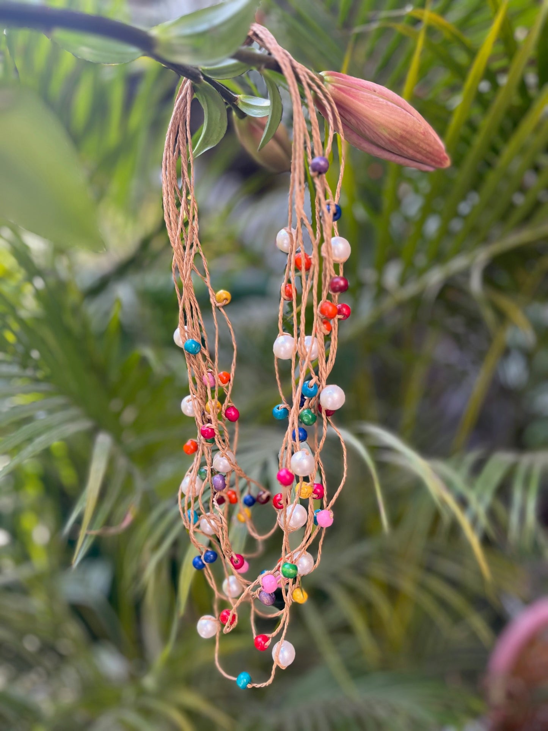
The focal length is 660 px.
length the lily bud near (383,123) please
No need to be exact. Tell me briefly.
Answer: Looks like 8 centimetres.
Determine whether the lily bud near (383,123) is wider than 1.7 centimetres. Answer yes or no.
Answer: yes
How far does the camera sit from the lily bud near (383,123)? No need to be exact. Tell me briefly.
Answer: Roughly 33 centimetres.
